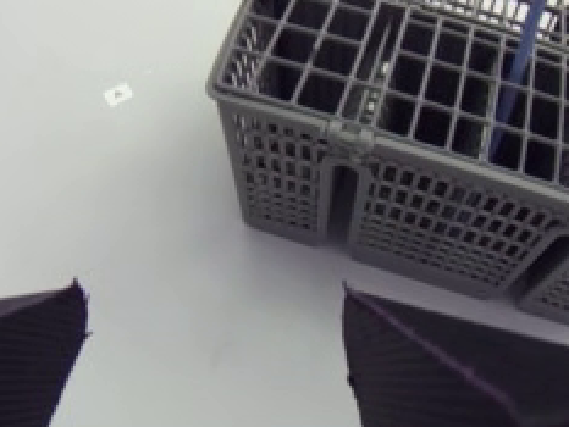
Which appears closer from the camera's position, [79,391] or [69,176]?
[79,391]

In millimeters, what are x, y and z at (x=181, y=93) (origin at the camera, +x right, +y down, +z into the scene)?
(-68, -79, 356)

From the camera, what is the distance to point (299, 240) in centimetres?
30.4

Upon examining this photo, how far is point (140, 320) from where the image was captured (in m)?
0.289

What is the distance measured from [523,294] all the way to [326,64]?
0.162 m

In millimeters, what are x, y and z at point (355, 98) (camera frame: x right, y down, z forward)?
(28, -44, 211)

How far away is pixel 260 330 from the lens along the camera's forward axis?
0.938ft

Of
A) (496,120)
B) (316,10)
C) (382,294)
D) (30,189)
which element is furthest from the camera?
(30,189)

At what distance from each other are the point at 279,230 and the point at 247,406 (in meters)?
0.096

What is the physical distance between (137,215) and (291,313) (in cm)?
10.7

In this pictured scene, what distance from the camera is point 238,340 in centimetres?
28.4

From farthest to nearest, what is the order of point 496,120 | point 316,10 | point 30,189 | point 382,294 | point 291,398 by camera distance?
1. point 30,189
2. point 382,294
3. point 291,398
4. point 316,10
5. point 496,120

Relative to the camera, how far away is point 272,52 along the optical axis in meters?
0.223

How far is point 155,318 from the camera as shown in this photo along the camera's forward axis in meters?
0.289

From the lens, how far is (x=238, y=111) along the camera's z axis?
8.29 inches

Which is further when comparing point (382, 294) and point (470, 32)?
point (382, 294)

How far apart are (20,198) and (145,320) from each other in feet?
0.390

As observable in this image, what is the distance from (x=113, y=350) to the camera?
0.281 m

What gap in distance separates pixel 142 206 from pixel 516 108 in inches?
8.38

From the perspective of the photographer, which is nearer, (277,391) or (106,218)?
(277,391)

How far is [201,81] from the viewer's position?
0.361 metres

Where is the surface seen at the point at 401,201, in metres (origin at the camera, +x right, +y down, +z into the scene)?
(0.050, -0.005, 0.233)

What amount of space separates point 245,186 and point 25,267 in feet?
0.478
